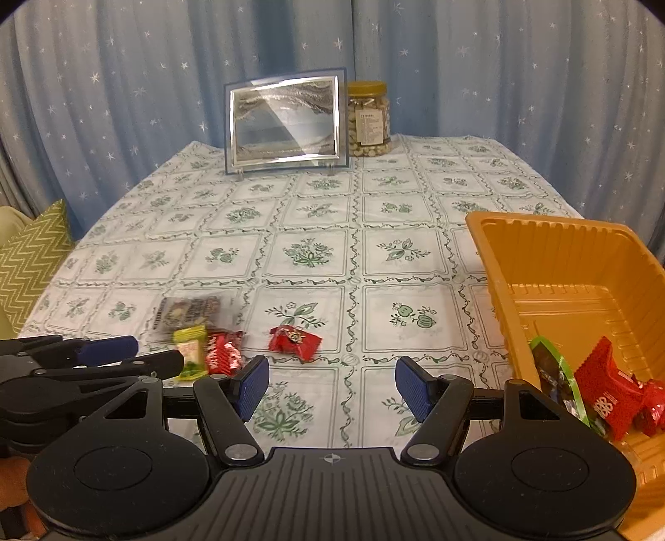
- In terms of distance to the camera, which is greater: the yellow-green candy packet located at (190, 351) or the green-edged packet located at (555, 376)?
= yellow-green candy packet
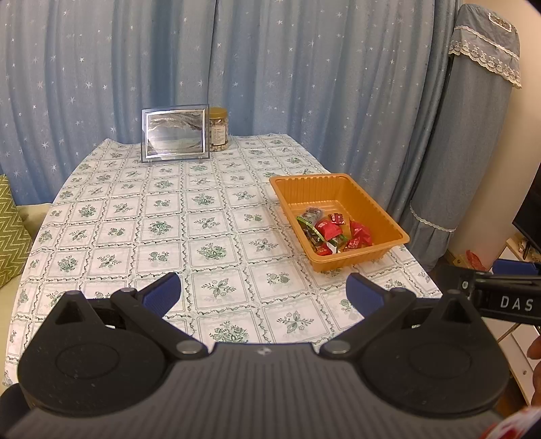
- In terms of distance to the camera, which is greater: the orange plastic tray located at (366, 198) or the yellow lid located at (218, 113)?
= yellow lid
